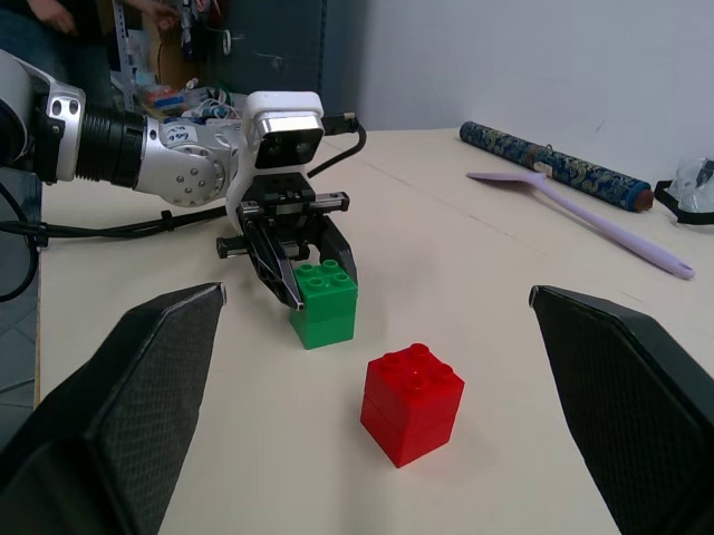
1. Estimate the camera's range to the surface at column 59, row 276. Round it.
12 in
2. Of the surface at column 282, row 401 and the surface at column 253, row 95, which one is farther from the camera?
the surface at column 253, row 95
3. 20 in — is the surface at column 170, row 165 closer than that to the camera? Yes or no?
yes
